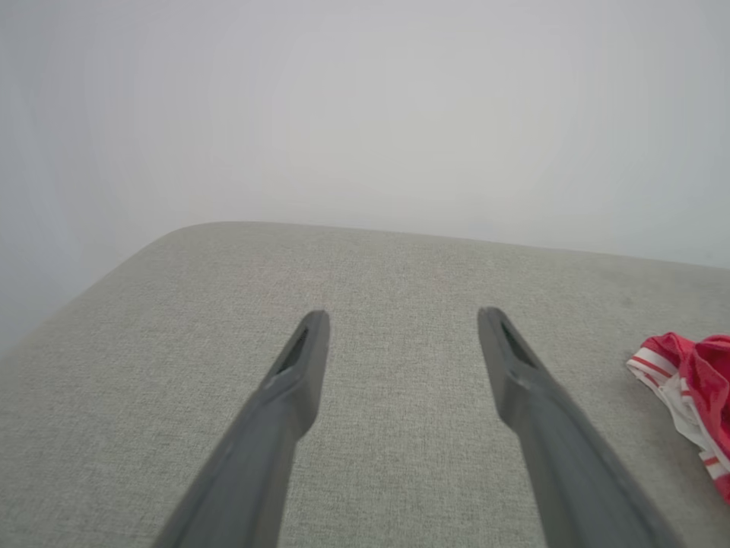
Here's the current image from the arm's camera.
point-to-point distance the surface at (595, 46)–the surface at (557, 218): 27.3 cm
the surface at (294, 427) range from camera: 8.2 cm
the surface at (596, 263) vs the surface at (462, 107) farther: The surface at (462, 107)
distance camera to the surface at (369, 269): 40.8 cm
measured depth of the surface at (595, 46): 49.6 cm
farther target (the surface at (557, 218), the surface at (420, 250)): The surface at (557, 218)
